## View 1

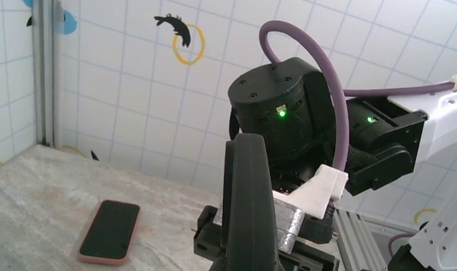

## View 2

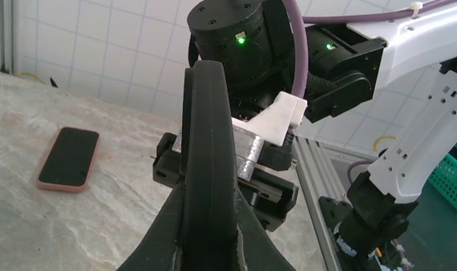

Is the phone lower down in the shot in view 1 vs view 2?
yes

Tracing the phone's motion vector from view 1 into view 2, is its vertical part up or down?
up

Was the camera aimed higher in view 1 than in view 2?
yes

